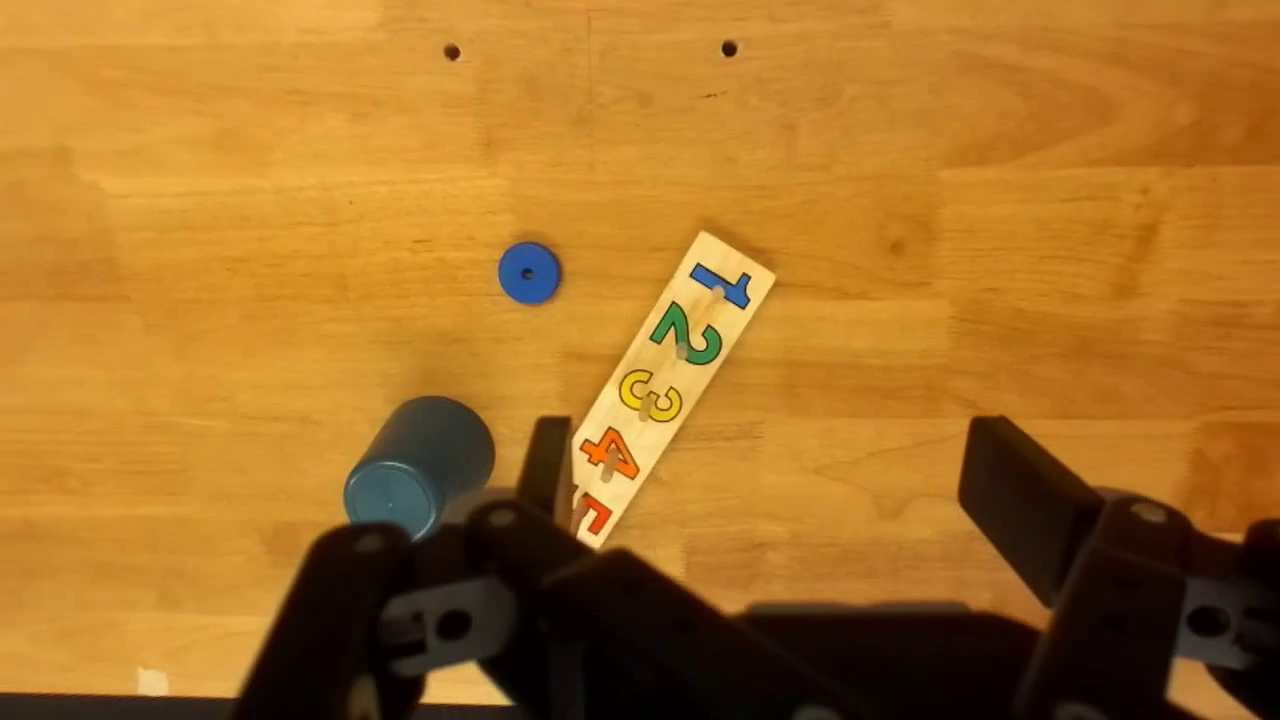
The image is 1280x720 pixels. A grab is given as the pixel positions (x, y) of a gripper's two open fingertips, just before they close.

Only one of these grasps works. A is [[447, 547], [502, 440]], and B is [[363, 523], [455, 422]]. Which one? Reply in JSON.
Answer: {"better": "B", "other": "slips"}

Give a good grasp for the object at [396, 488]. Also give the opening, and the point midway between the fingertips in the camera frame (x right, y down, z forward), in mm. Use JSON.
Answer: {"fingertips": [[361, 427], [466, 524]], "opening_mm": 84, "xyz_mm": [-133, 67, 431]}

